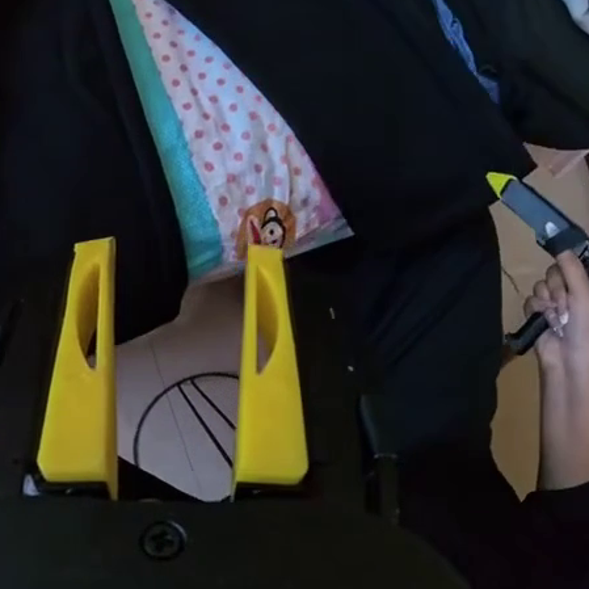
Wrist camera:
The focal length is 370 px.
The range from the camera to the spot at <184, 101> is 315 millimetres.
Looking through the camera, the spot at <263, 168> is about 342 millimetres away.
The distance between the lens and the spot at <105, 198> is 271 millimetres.
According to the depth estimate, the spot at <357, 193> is 403 millimetres from the camera.
